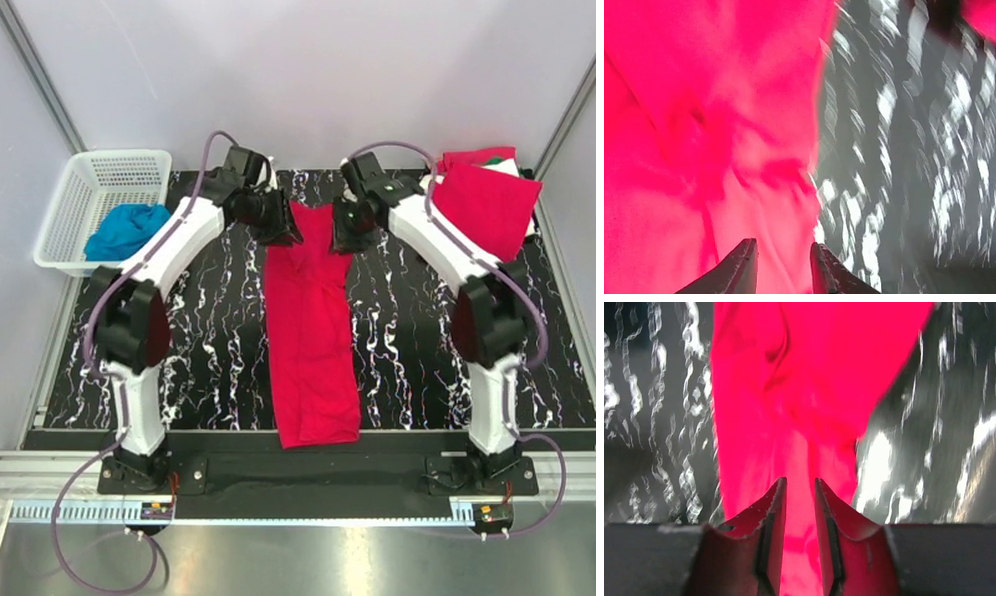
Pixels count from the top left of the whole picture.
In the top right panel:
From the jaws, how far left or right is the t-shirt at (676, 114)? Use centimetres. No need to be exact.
left: 7 cm
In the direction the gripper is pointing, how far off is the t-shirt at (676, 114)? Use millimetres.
about 105 mm
